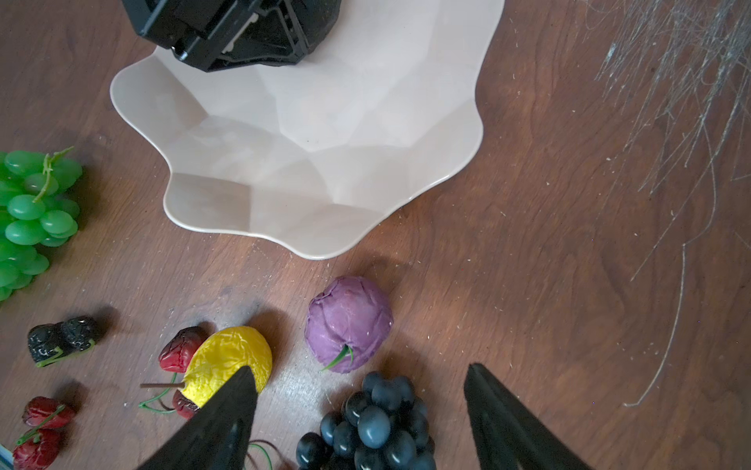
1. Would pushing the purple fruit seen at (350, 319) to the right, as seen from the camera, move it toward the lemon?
no
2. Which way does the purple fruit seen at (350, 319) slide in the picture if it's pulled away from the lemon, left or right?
right
